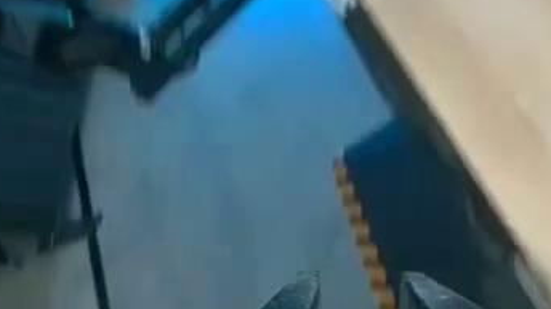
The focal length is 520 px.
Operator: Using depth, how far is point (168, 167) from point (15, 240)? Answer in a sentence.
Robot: The 3D distance between point (168, 167) and point (15, 240) comes to 107.3cm.
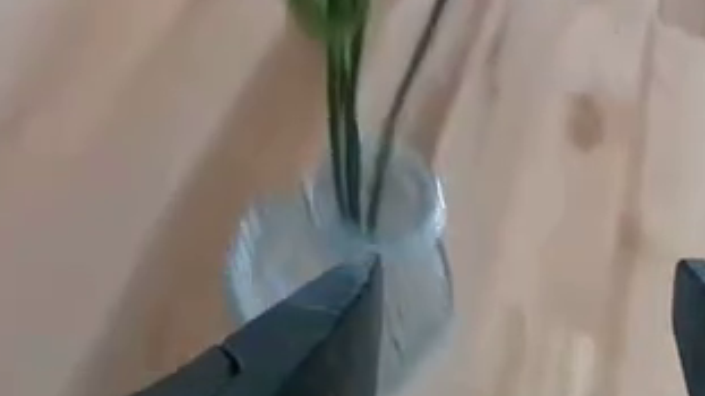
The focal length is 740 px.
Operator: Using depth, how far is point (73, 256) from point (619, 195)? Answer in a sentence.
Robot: The 3D distance between point (73, 256) and point (619, 195) comes to 22.8cm.
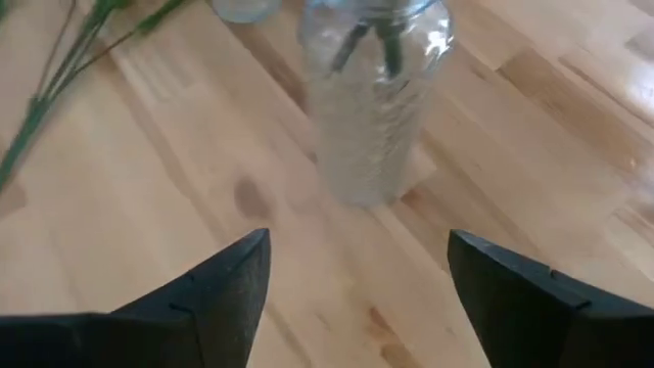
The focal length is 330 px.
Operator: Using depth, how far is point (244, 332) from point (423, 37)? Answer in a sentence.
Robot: The 3D distance between point (244, 332) and point (423, 37) comes to 10.8cm.
